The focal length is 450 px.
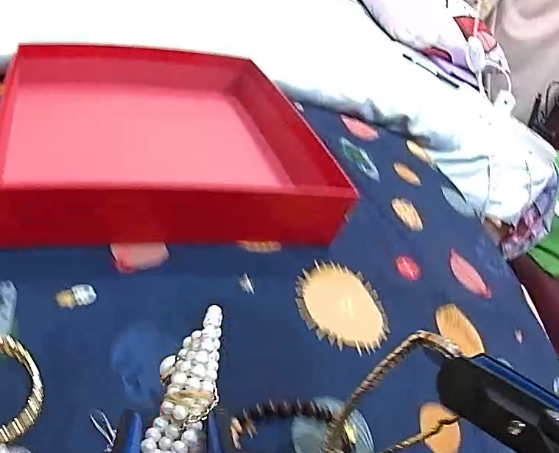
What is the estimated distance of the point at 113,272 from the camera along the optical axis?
25.1cm

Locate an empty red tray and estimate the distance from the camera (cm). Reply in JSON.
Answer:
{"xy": [157, 161], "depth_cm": 35.0}

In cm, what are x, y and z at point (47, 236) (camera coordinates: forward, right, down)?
(23.9, -13.4, 0.3)

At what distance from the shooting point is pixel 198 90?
466 millimetres

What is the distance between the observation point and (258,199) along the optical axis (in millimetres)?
283

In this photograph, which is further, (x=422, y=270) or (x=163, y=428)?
(x=422, y=270)

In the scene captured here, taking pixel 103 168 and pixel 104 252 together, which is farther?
pixel 103 168

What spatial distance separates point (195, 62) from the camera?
445 millimetres

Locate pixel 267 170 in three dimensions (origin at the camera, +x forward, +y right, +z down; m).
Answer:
(0.392, -0.009, -0.049)

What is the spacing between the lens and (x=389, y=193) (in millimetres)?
447

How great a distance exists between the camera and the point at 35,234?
235 mm

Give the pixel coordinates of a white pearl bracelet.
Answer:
(187, 406)

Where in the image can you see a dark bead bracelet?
(275, 414)

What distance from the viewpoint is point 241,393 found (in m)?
0.225

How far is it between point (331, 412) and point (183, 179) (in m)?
0.203

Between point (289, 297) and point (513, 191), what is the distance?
586mm

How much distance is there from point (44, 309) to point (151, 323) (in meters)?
0.060

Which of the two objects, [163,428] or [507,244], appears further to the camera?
[507,244]

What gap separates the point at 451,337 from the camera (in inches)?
12.68

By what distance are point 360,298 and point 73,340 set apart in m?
0.192
